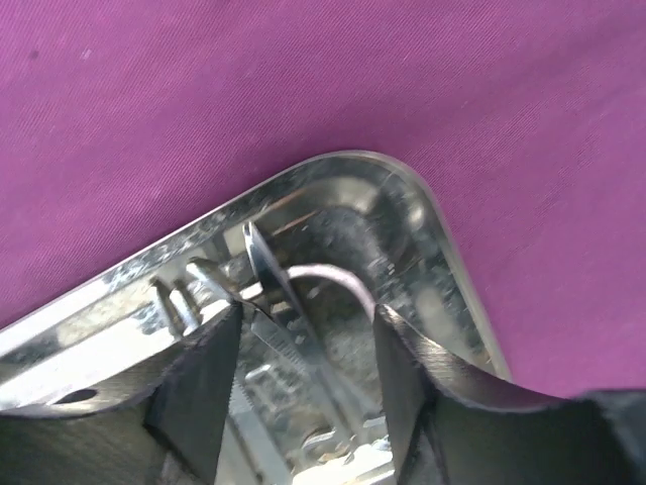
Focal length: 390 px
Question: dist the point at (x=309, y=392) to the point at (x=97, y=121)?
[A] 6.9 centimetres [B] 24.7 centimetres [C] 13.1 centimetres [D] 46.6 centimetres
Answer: [C] 13.1 centimetres

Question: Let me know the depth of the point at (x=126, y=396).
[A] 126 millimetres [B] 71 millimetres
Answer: [B] 71 millimetres

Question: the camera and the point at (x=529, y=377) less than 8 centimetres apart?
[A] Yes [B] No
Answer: [B] No

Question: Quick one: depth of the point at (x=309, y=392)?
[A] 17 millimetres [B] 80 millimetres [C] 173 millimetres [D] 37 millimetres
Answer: [C] 173 millimetres

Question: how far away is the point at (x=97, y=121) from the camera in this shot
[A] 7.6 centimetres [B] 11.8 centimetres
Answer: [B] 11.8 centimetres

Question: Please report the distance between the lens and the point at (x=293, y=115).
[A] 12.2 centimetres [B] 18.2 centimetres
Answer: [A] 12.2 centimetres

